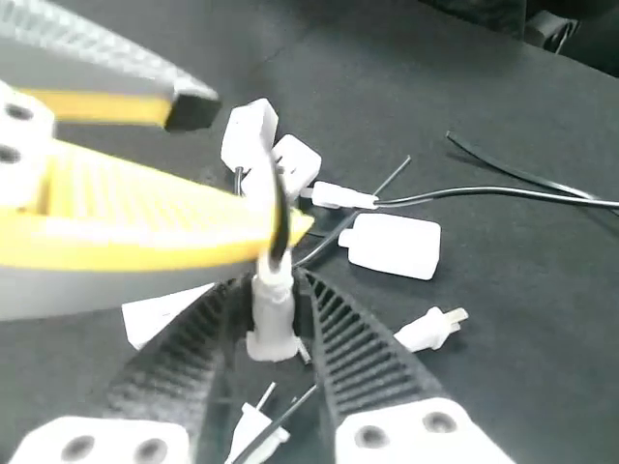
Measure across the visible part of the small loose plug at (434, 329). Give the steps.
Physical size ≈ 1.7 cm
Edge pixels: (425, 315), (443, 344)
Size in the image = √((443 − 425)² + (344 − 315)²) = 34 px
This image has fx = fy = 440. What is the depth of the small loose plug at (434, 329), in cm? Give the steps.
Distance from the camera = focal length × physical size ÷ size in the image = 440 × 1.7 ÷ 34 = 22.0 cm
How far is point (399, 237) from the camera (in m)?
0.243
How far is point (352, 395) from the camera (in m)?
0.085
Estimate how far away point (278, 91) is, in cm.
34.6
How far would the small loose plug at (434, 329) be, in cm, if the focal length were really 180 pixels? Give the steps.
Distance from the camera = focal length × physical size ÷ size in the image = 180 × 1.7 ÷ 34 = 9.0 cm
